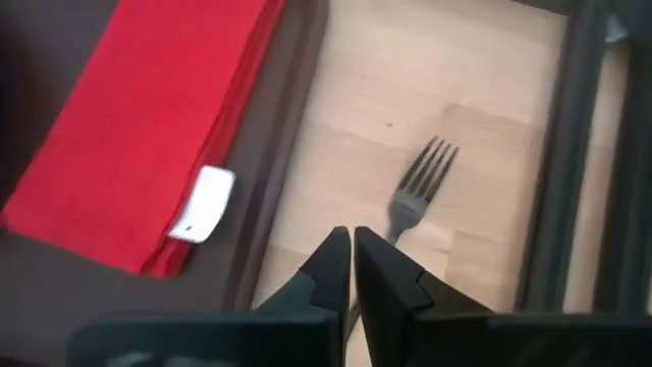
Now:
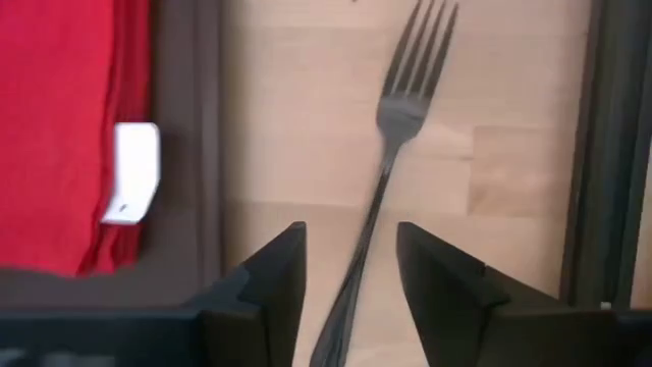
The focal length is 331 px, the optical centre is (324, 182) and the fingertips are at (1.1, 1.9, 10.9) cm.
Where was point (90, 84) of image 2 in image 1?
[191, 130]
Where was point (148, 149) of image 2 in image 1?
[223, 187]
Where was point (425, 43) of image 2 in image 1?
[432, 166]
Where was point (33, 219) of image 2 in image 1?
[109, 219]
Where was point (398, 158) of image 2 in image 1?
[399, 240]
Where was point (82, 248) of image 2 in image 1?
[147, 252]
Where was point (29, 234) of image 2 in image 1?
[101, 231]
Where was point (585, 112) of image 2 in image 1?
[530, 235]
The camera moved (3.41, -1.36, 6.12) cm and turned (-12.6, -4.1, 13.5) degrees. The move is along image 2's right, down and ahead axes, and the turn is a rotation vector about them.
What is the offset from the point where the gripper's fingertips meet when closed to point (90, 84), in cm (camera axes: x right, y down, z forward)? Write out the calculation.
Same point in image 1: (191, 130)
Lens distortion: small
Without the rotation = (191, 130) rotated by (12.6, 4.1, -13.5) degrees = (195, 86)
Shift in x = 195 - 90 = 105 px
Pixels from centre = 195 - 324 = -129 px
Depth = (focal length · move right - pixels from centre · move ahead) / shift = (331 · 3.41 - (-129) · 6.12) / 105 = (1128.71 - (-789.48)) / 105 = 1918.19 / 105 = 18.3 cm
Right of the camera ≈ -13.2 cm
Down from the camera ≈ -5.5 cm
Offset = (right, down, depth) - fingertips = (-13.2, -5.5, 18.3) - (1.1, 1.9, 10.9) = (-14.3, -7.4, 7.4) cm
Between the fingers? no
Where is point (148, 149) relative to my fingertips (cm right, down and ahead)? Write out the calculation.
Same point in image 1: (223, 187)
Lens distortion: small
Without the rotation = (223, 187) rotated by (12.6, 4.1, -13.5) degrees = (242, 135)
Shift in x = 242 - 148 = 94 px
Pixels from centre = 242 - 324 = -82 px
Depth = (focal length · move right - pixels from centre · move ahead) / shift = (331 · 3.41 - (-82) · 6.12) / 94 = (1128.71 - (-501.84)) / 94 = 1630.55 / 94 = 17.3 cm
Right of the camera = (x - centre x) · depth / focal length = (148 - 324) · 17.3 / 331 = -9.2 cm
Down from the camera = (y - centre y) · depth / focal length = (149 - 182) · 17.3 / 331 = -1.7 cm
Offset = (right, down, depth) - fingertips = (-9.2, -1.7, 17.3) - (1.1, 1.9, 10.9) = (-10.3, -3.6, 6.4) cm
Between the fingers? no
